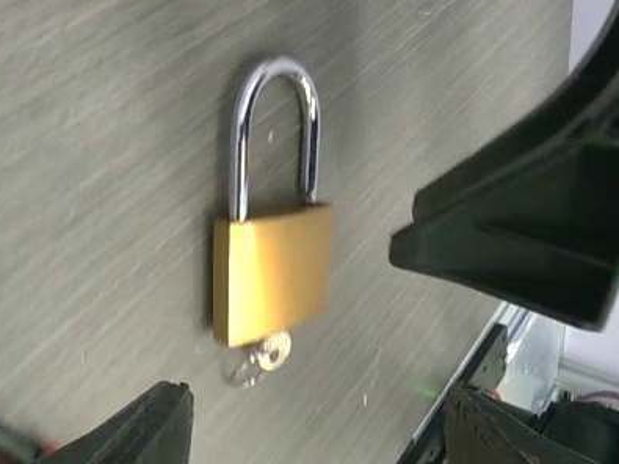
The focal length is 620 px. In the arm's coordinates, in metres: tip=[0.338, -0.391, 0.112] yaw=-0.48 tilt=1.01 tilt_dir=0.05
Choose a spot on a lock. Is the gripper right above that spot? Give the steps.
Lock: at (270, 257)
Where the gripper would land: (83, 301)
Gap right in the picture ~ 0.075 m
Gap up in the picture ~ -0.004 m
Picture right, in the arm's axes = (cos(yaw), sin(yaw)) = (cos(-0.48), sin(-0.48)) = (0.887, -0.462)
Picture up, in the arm's axes = (-sin(yaw), cos(yaw)) = (0.462, 0.887)
Move = gap right * picture right + gap up * picture up = 0.075 * (0.887, -0.462) + (-0.004) * (0.462, 0.887) = (0.065, -0.038) m
Target = tip + move = (0.338, -0.391) + (0.065, -0.038) = (0.403, -0.429) m
Length of the move = sqrt(0.065**2 + (-0.038)**2) = 0.075 m
Lined up (within 0.02 m)? 0.075 >= 0.02, so no
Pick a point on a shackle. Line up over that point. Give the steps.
Shackle: at (279, 66)
Where the gripper would land: (83, 301)
Gap right in the picture ~ 0.095 m
Gap up in the picture ~ 0.067 m
Picture right, in the arm's axes = (cos(yaw), sin(yaw)) = (cos(-0.48), sin(-0.48)) = (0.887, -0.462)
Picture up, in the arm's axes = (-sin(yaw), cos(yaw)) = (0.462, 0.887)
Move = gap right * picture right + gap up * picture up = 0.095 * (0.887, -0.462) + 0.067 * (0.462, 0.887) = (0.115, 0.016) m
Target = tip + move = (0.338, -0.391) + (0.115, 0.016) = (0.453, -0.375) m
Length of the move = sqrt(0.115**2 + 0.016**2) = 0.116 m
Lined up already (within 0.02 m)? 0.116 >= 0.02, so no
